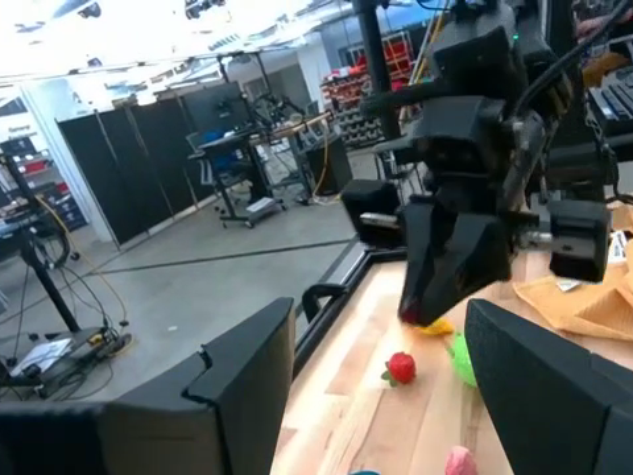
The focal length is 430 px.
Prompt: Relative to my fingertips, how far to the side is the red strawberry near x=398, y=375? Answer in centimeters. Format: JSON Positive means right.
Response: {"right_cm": 5.3}

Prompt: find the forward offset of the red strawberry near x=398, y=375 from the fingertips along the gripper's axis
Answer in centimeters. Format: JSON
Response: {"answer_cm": 31.0}

